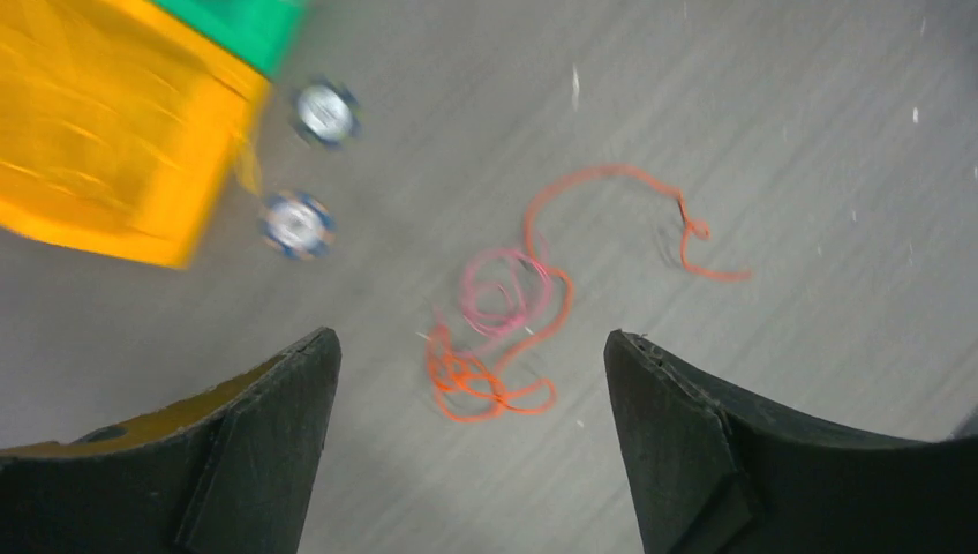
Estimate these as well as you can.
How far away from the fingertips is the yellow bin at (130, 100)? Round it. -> I estimate 28 centimeters.
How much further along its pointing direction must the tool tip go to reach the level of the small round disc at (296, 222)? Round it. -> 15 centimeters ahead.
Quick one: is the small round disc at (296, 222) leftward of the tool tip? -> Yep
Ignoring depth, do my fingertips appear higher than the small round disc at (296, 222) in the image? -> Nope.
